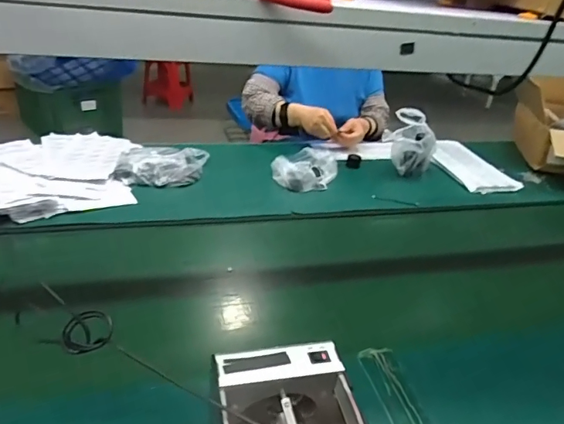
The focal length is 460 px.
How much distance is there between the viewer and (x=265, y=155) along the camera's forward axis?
1.221 meters

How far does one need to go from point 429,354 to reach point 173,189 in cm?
72.4

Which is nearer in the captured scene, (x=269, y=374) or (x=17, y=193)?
(x=269, y=374)

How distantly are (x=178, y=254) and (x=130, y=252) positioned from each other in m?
0.092

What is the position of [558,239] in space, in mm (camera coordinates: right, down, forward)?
(856, 85, 1433)

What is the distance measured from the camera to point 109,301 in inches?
33.42

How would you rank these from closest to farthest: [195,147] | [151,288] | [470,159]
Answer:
[151,288]
[195,147]
[470,159]

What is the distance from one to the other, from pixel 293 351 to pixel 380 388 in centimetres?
21.8

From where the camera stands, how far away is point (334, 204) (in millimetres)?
1073

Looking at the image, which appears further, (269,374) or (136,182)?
(136,182)

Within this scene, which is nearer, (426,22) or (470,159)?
(426,22)

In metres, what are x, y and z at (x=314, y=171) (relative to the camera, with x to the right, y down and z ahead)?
(0.080, -0.102, 1.157)

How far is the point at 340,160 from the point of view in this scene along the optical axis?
1.242 meters

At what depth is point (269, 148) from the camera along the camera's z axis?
4.101ft

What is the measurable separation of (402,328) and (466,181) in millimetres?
416

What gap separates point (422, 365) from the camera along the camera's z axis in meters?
1.129

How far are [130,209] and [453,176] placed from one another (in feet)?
2.685

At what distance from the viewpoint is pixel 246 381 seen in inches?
16.84

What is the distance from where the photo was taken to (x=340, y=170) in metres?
1.206

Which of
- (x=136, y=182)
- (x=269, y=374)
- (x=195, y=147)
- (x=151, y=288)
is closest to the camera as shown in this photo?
(x=269, y=374)

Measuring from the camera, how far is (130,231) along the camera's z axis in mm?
907

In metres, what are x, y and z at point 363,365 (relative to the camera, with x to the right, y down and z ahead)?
(0.114, 0.214, 0.645)

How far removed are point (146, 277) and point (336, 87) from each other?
0.873 m
